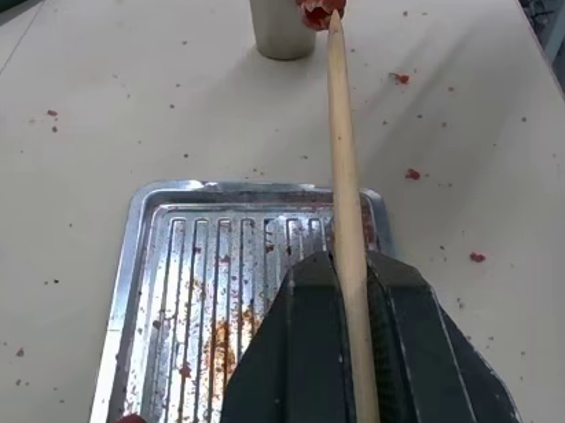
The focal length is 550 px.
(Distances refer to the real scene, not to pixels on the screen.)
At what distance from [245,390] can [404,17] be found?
0.426m

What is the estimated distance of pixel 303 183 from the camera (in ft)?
0.989

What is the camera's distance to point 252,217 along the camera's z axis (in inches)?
11.52

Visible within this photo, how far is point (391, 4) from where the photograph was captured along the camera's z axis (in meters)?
0.452

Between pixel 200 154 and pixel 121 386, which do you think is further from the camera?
pixel 200 154

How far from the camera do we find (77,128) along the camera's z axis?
1.189 feet

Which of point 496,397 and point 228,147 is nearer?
point 496,397

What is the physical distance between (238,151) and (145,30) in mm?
173

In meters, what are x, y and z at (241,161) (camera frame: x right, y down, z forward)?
(-0.025, -0.030, 0.331)

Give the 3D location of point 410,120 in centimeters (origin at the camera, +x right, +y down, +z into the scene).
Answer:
(8.3, -5.9, 34.8)

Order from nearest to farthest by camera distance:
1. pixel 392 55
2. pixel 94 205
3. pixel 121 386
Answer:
pixel 121 386
pixel 94 205
pixel 392 55

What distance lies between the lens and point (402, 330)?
0.068 m

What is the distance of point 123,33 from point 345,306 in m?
0.419

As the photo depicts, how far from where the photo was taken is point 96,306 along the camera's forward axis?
0.868 ft

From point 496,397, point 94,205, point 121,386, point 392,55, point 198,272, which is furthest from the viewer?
point 392,55

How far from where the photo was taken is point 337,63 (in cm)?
14.4

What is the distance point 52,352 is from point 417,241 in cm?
18.6

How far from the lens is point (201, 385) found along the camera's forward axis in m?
0.228

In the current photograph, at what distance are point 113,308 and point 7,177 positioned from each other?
0.136 metres

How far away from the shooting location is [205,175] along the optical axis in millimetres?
325

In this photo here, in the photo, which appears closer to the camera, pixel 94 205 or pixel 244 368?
pixel 244 368

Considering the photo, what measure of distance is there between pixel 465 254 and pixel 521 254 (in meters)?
0.029

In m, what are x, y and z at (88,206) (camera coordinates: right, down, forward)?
(-0.111, -0.003, 0.312)
